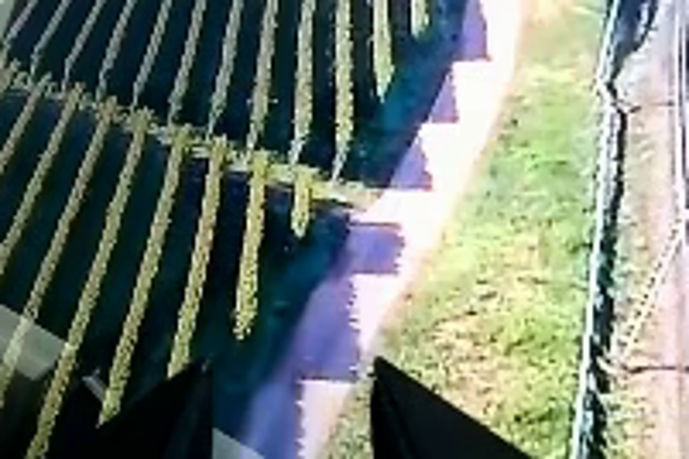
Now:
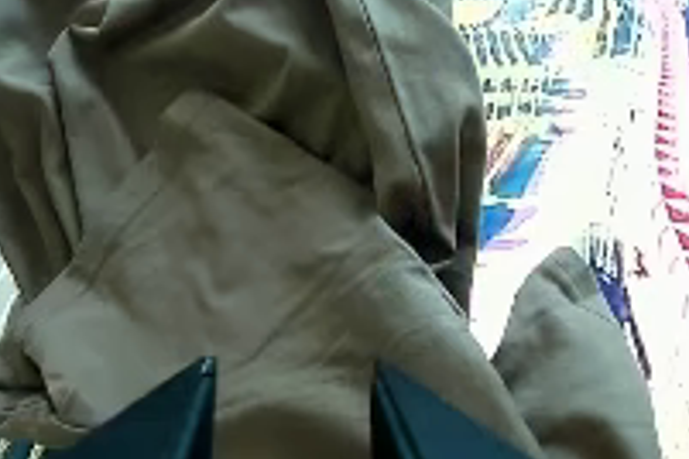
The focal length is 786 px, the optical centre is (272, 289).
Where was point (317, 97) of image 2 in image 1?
out of view
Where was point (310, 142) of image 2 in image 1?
out of view
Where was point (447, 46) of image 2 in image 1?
out of view
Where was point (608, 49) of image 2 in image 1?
out of view
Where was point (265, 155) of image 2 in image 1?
out of view
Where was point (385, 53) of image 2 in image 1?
out of view
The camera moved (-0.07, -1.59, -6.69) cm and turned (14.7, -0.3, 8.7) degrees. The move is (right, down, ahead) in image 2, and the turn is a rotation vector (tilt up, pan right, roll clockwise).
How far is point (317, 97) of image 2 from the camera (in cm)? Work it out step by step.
In image 1: out of view, so can't triangulate
Depth by eye ≈ 37.1 cm
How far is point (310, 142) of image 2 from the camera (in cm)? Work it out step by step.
In image 1: out of view, so can't triangulate
Depth by eye ≈ 37.8 cm
